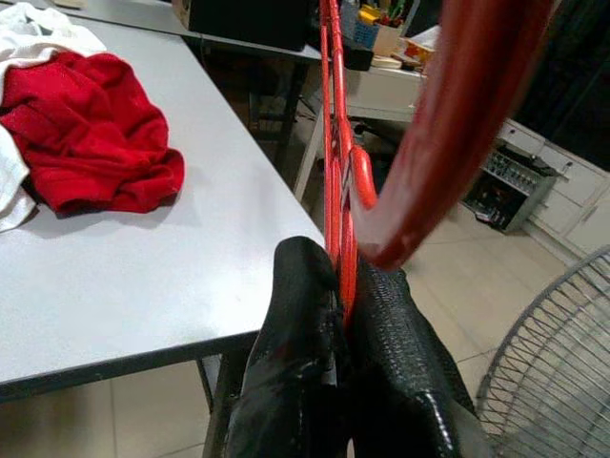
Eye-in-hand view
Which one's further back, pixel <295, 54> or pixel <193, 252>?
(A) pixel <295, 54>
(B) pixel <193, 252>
(A) pixel <295, 54>

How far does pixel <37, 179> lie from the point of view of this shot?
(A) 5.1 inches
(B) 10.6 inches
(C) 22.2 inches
(B) 10.6 inches

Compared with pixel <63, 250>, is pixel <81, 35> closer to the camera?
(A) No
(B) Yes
(A) No

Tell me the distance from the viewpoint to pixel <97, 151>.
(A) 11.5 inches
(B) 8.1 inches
(A) 11.5 inches

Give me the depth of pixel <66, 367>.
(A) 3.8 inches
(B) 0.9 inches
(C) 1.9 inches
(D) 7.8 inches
(D) 7.8 inches

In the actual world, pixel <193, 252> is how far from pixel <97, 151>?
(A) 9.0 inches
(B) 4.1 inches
(B) 4.1 inches

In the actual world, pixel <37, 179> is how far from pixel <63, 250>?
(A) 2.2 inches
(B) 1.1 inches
(A) 2.2 inches

